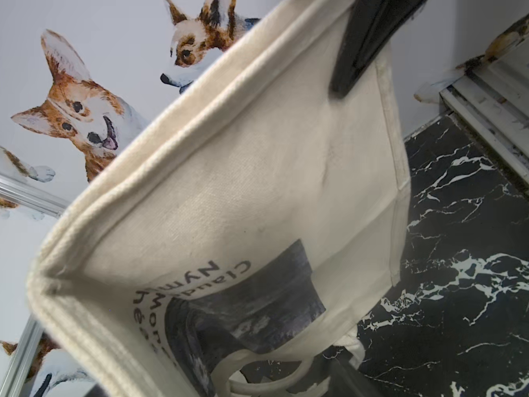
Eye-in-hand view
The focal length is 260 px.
in gripper frame, up/down to the white cloth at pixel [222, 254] in m?
up 0.018 m
The white cloth — how far ahead of the fingertips along the approach axis in m?
0.045 m
